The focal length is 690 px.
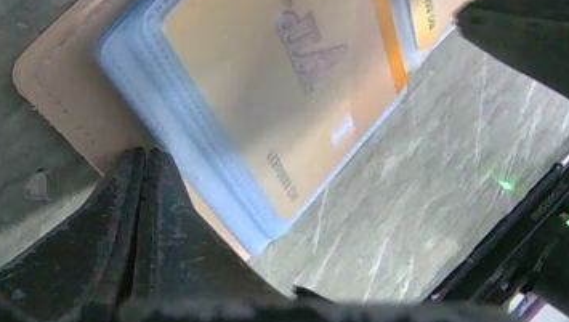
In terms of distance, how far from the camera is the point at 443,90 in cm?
25.6

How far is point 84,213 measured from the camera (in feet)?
0.334

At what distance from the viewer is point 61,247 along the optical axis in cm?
8.9

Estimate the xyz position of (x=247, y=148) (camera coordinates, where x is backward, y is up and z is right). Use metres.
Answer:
(-0.166, 0.003, -0.009)

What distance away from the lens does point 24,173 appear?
13.1 centimetres

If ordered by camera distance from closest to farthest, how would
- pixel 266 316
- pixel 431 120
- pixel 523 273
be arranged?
pixel 266 316, pixel 431 120, pixel 523 273

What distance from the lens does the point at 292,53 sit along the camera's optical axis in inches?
6.31

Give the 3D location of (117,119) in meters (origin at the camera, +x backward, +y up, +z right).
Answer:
(-0.138, 0.008, -0.034)

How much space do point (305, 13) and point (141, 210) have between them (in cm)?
7.2

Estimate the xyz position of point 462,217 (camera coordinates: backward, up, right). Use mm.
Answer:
(-345, -25, 81)

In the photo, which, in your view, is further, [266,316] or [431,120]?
[431,120]

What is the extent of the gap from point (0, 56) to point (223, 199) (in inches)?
2.81

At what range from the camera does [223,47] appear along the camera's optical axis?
143 millimetres

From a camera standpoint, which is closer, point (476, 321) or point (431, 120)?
point (476, 321)

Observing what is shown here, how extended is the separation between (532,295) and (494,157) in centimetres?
14.7

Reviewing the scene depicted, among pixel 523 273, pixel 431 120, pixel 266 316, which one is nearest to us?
pixel 266 316

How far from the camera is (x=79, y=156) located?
140 millimetres

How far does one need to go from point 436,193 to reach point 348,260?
0.183 ft

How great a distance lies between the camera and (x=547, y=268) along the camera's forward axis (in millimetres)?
427

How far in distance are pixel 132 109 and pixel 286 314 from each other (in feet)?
0.361

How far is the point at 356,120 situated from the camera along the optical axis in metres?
0.198
